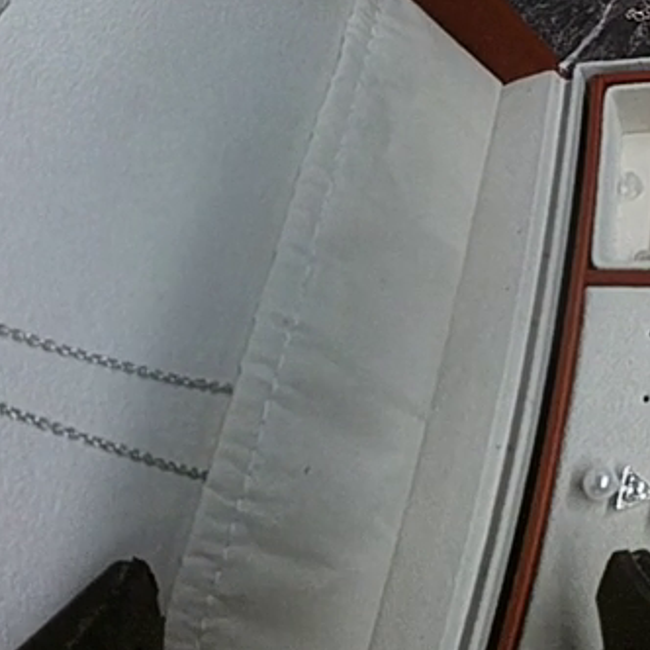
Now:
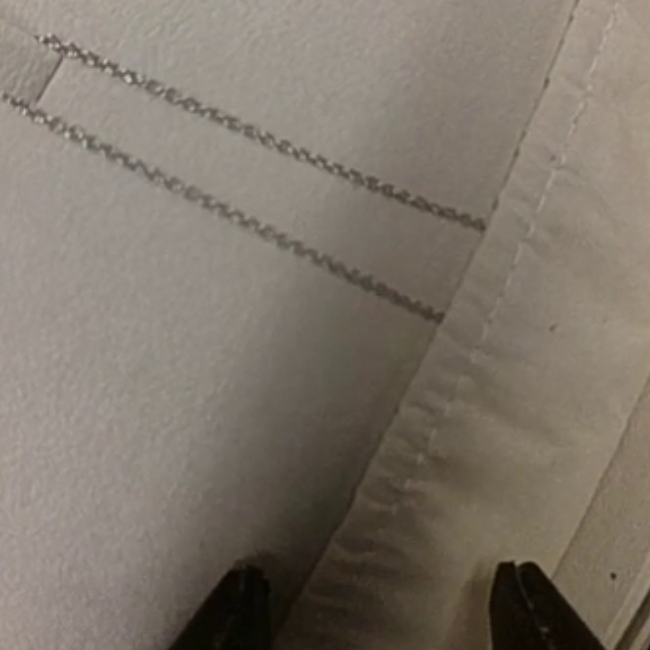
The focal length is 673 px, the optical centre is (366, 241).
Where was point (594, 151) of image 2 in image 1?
[324, 308]
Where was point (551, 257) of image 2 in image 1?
[296, 408]
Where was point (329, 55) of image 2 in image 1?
[78, 259]
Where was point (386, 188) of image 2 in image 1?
[141, 370]
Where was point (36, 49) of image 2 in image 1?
out of view
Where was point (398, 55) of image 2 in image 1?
[138, 251]
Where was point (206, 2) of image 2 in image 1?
out of view
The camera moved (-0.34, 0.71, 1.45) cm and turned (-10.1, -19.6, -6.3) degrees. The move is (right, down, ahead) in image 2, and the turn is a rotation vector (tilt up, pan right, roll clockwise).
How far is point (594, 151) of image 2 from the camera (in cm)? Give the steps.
In image 1: (324, 308)
Lens distortion: too large to triangulate
Depth: about 11.0 cm
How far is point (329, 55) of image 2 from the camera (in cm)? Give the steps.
In image 1: (78, 259)
Lens distortion: too large to triangulate
Depth: about 8.9 cm
